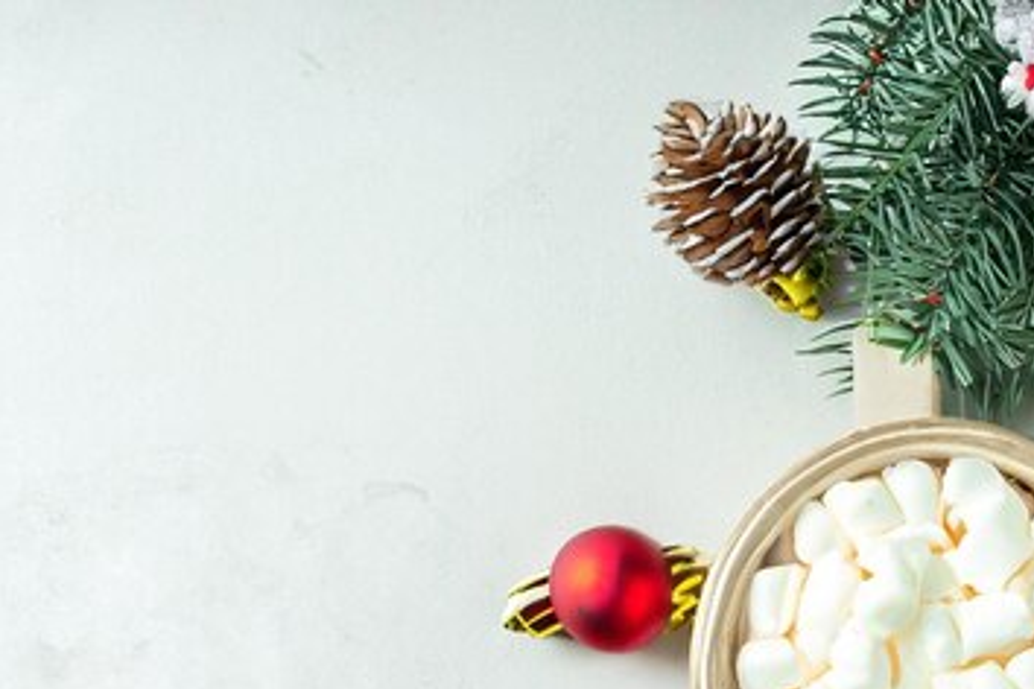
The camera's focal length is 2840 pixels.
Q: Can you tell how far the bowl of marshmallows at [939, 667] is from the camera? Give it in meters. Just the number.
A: 0.57
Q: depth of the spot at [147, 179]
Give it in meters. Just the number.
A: 0.64
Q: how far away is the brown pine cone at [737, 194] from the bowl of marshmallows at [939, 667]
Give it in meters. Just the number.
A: 0.11
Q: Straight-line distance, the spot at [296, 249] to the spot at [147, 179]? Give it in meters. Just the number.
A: 0.04
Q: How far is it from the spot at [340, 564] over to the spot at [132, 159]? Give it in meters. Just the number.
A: 0.10
